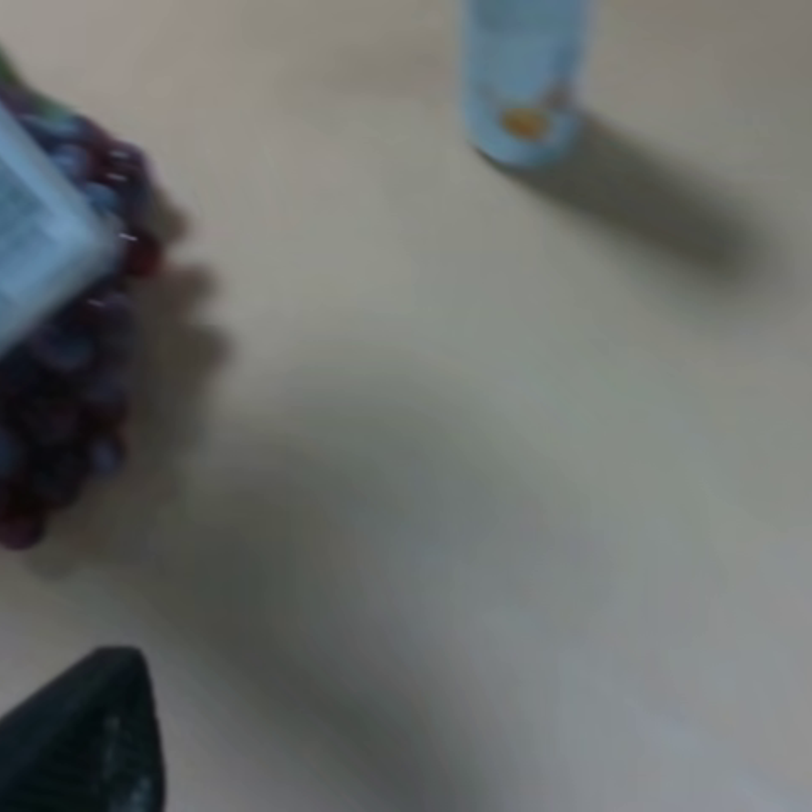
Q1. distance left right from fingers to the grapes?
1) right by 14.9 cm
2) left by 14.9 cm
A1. 2

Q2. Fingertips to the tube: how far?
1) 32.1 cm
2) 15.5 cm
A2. 1

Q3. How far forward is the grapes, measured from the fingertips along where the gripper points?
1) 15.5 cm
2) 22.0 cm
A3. 2

